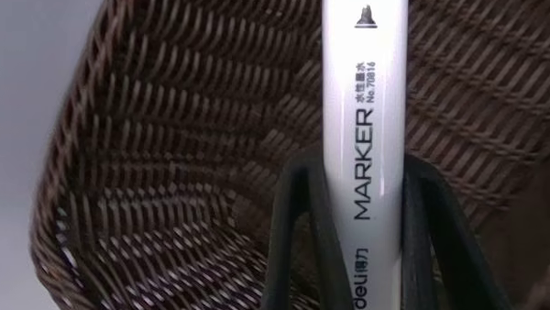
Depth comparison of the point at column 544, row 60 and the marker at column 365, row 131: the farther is the point at column 544, row 60.
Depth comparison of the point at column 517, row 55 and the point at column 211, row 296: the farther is the point at column 211, row 296.
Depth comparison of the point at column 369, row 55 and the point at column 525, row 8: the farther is the point at column 525, row 8.
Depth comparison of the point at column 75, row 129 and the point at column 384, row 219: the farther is the point at column 75, row 129.
